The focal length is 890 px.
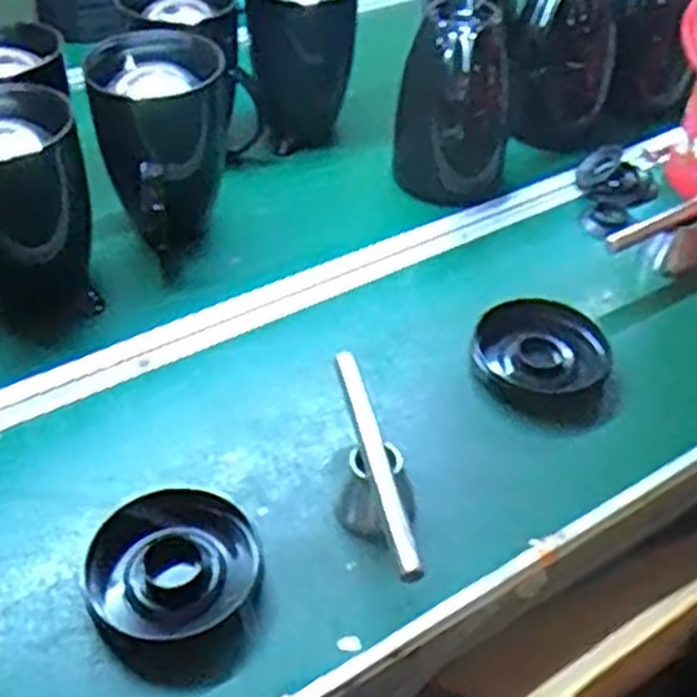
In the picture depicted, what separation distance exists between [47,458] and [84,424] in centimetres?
4.2

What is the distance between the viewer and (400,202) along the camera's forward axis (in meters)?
0.986

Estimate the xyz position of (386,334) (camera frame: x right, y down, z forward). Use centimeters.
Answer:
(3.5, -1.3, 82.8)

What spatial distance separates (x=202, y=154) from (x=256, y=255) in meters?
0.118

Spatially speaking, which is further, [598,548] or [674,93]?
[674,93]

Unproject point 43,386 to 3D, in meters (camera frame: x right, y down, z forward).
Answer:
(-0.263, 0.032, 0.767)

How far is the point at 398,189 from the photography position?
99.1 cm

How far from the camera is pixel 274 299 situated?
0.867 meters

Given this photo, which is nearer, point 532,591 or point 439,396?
point 532,591

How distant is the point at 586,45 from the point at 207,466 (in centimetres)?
69.6

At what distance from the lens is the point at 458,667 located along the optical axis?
2.592 ft

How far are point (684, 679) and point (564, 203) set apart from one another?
515mm

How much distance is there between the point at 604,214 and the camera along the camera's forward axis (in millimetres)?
990

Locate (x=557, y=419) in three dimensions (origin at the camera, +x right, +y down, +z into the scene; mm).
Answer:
(185, 63, 786)

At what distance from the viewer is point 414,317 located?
848mm

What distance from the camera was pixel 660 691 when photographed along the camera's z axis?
0.732 m

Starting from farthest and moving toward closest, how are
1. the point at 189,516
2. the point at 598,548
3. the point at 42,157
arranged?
the point at 598,548 > the point at 42,157 > the point at 189,516

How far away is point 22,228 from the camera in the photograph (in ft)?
2.671

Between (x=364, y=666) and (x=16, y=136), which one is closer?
(x=364, y=666)

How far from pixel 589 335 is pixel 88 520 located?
0.455 m

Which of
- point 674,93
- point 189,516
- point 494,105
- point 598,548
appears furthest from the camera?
point 674,93

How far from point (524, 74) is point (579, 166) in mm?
125

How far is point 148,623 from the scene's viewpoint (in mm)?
608
